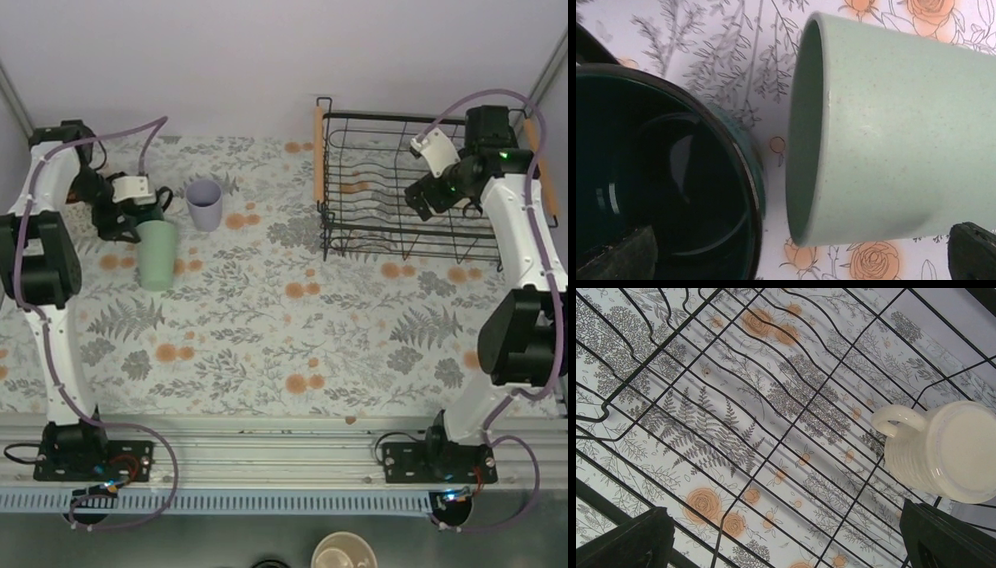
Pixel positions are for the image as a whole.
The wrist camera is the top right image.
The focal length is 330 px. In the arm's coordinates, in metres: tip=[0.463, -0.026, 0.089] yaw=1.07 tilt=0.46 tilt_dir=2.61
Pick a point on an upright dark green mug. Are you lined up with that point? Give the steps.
Upright dark green mug: at (611, 186)
Spot straight below the gripper: (801, 242)
Gap right in the picture ≈ -0.087 m
Gap up in the picture ≈ 0.009 m
Picture right, in the arm's axes = (cos(yaw), sin(yaw)) = (cos(1.07), sin(1.07)) = (0.480, 0.877)
Picture up, in the arm's axes = (-sin(yaw), cos(yaw)) = (-0.877, 0.480)
Move = gap right * picture right + gap up * picture up = -0.087 * (0.480, 0.877) + 0.009 * (-0.877, 0.480) = (-0.050, -0.072) m
Target = tip + move = (0.463, -0.026) + (-0.050, -0.072) = (0.413, -0.098) m
Length of the move = sqrt((-0.050)^2 + (-0.072)^2) = 0.088 m
Lined up (within 0.02 m)? 0.088 >= 0.02, so no
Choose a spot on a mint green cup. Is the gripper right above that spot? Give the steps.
Mint green cup: at (954, 150)
Spot straight below the gripper: (801, 242)
Gap right in the picture ≈ 0.045 m
Gap up in the picture ≈ 0.027 m
Picture right, in the arm's axes = (cos(yaw), sin(yaw)) = (cos(1.07), sin(1.07)) = (0.480, 0.877)
Picture up, in the arm's axes = (-sin(yaw), cos(yaw)) = (-0.877, 0.480)
Move = gap right * picture right + gap up * picture up = 0.045 * (0.480, 0.877) + 0.027 * (-0.877, 0.480) = (-0.002, 0.052) m
Target = tip + move = (0.463, -0.026) + (-0.002, 0.052) = (0.461, 0.026) m
Length of the move = sqrt((-0.002)^2 + 0.052^2) = 0.052 m
Lined up (within 0.02 m)? 0.052 >= 0.02, so no
